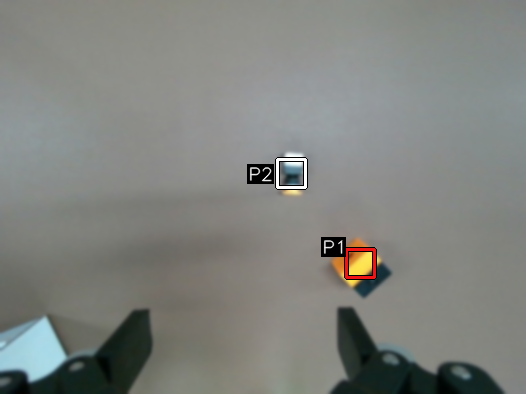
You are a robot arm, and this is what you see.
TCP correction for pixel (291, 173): 2.5 in to the right / 2.2 in up
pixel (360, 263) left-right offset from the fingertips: 7.2 in to the right
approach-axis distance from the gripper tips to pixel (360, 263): 15.3 in
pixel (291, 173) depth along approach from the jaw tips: 16.8 in
